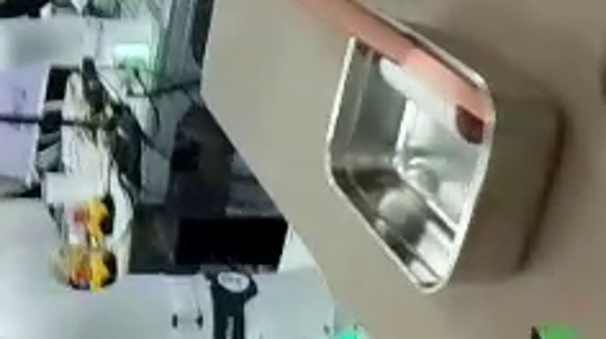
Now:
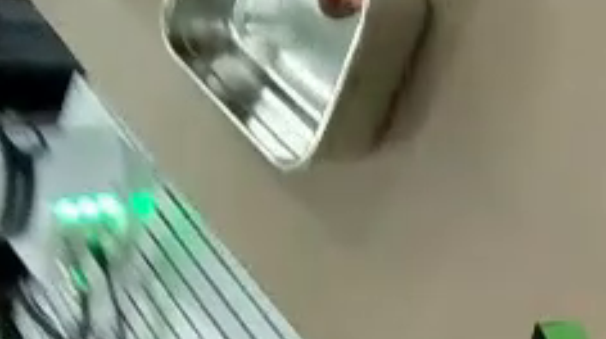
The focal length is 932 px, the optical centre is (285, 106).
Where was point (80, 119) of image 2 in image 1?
[290, 263]
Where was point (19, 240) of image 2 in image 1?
out of view
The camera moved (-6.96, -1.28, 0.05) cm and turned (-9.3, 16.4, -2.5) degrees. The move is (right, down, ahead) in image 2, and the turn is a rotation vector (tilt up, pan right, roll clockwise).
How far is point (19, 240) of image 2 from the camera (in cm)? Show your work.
Match in image 1: out of view, so can't triangulate
Depth ≈ 100.1 cm
